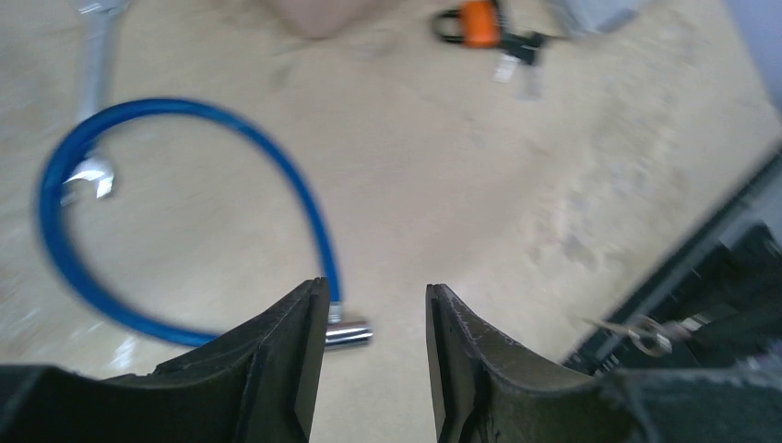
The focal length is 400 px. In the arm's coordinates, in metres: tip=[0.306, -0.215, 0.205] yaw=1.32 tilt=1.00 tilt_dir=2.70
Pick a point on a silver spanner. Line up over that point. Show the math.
Silver spanner: pixel (93, 80)
Spot straight below the gripper: (319, 283)
Gap right in the picture ≈ -0.170 m
Gap up in the picture ≈ 0.146 m
Picture right, in the arm's axes = (cos(yaw), sin(yaw)) = (cos(1.32), sin(1.32)) = (0.248, 0.969)
Picture up, in the arm's axes = (-sin(yaw), cos(yaw)) = (-0.969, 0.248)
Move = gap right * picture right + gap up * picture up = -0.170 * (0.248, 0.969) + 0.146 * (-0.969, 0.248) = (-0.184, -0.129) m
Target = tip + move = (0.306, -0.215) + (-0.184, -0.129) = (0.122, -0.344) m
Length of the move = sqrt((-0.184)^2 + (-0.129)^2) = 0.225 m
Already lined up (within 0.02 m)? 0.225 >= 0.02, so no
